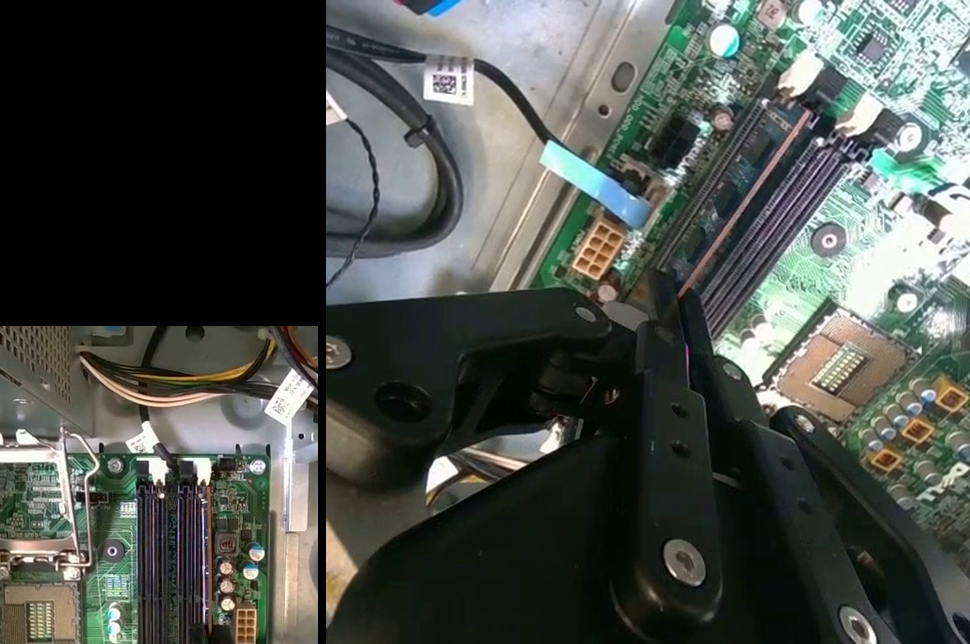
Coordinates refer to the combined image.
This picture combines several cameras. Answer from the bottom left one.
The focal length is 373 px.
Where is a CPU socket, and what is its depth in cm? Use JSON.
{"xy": [38, 621], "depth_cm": 19.2}
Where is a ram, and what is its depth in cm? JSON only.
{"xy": [209, 564], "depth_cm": 18.4}
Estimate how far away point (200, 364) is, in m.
0.196
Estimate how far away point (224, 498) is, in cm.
19.0
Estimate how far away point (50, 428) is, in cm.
15.8
